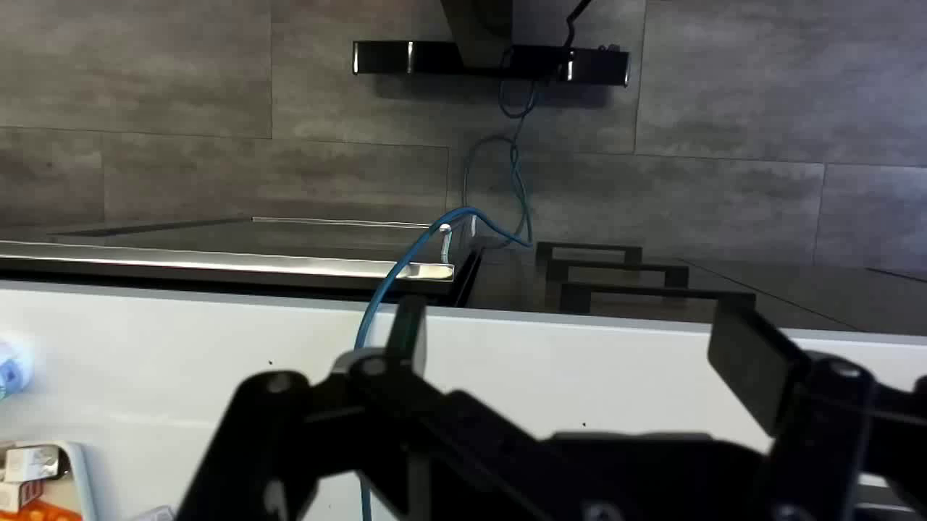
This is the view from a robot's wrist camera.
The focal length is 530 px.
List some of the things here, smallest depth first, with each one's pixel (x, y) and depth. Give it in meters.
1. small white box: [30, 463]; 0.515 m
2. clear plastic bottle: [16, 366]; 0.521 m
3. small white box: [14, 496]; 0.528 m
4. black metal stand: [577, 66]; 1.197 m

